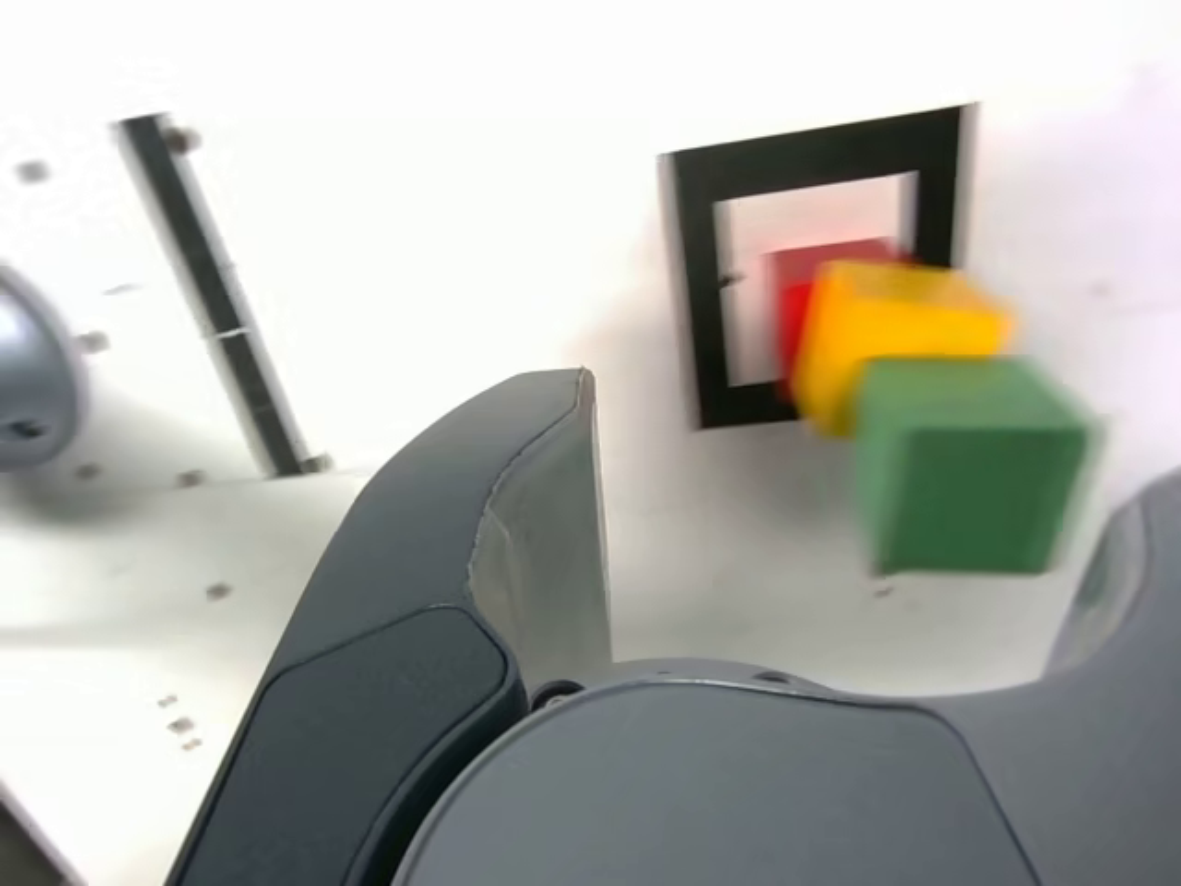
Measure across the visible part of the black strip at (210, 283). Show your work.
True size ≈ 14.7 cm
Opposite edges: (140, 117), (290, 472)
Size in pixels = √((290 − 140)² + (472 − 117)²) = 385 px
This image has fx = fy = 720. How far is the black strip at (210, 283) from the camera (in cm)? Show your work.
Depth = focal length × true size ÷ size in pixels = 720 × 14.7 ÷ 385 = 27.5 cm
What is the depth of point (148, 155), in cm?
25.9
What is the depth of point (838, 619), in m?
0.33
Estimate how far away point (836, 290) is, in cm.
19.9
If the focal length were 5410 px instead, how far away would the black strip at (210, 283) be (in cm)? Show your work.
Depth = focal length × true size ÷ size in pixels = 5410 × 14.7 ÷ 385 = 206.6 cm
